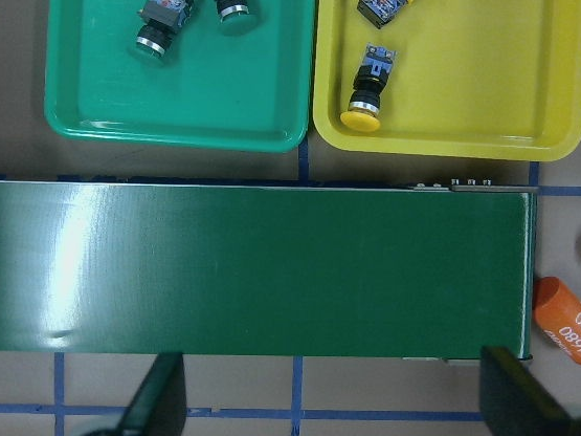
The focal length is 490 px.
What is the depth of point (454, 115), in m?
0.494
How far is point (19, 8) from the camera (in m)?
0.481
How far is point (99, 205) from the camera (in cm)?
42.8
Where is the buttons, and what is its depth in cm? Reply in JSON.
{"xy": [371, 89], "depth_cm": 45.5}
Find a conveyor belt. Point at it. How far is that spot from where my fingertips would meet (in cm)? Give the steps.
Where the fingertips would meet: pixel (329, 360), depth ≈ 16.0 cm
Conveyor belt: pixel (70, 246), depth ≈ 43.0 cm
Ahead = object depth − fingertip depth = 43.0 − 16.0 = 27.0 cm
Right of the fingertips ≈ -20.8 cm
Down from the fingertips ≈ -0.3 cm
Straight-line distance = √(ahead² + right² + down²) = √(27.0² + (-20.8)² + (-0.3)²) = 34.1 cm
